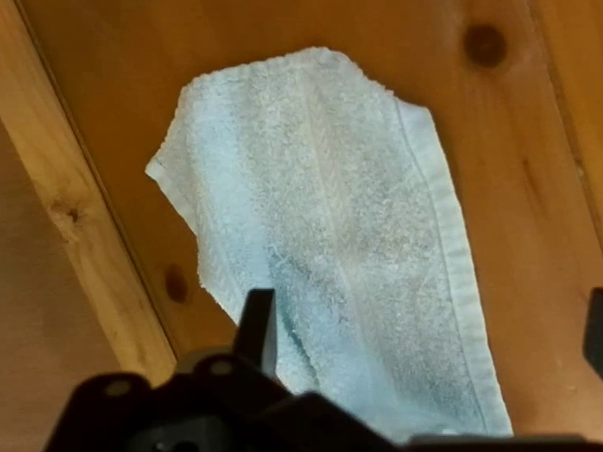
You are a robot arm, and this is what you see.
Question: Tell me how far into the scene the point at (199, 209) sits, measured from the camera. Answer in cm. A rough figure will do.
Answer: About 34 cm

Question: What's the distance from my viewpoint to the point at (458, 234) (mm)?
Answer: About 264 mm

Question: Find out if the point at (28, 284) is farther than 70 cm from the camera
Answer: No

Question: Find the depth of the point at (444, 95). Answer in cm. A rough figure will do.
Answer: About 25 cm

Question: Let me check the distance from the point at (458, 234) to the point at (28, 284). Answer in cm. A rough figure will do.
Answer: About 26 cm

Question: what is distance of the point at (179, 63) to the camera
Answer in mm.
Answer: About 333 mm

